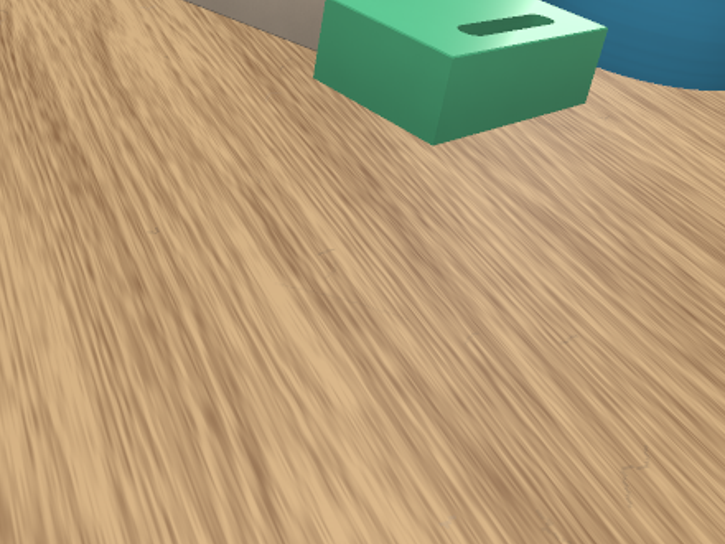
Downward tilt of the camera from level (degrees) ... 32
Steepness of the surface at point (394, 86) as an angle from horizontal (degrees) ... 90
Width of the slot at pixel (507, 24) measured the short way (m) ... 0.01
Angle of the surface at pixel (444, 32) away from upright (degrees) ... 90
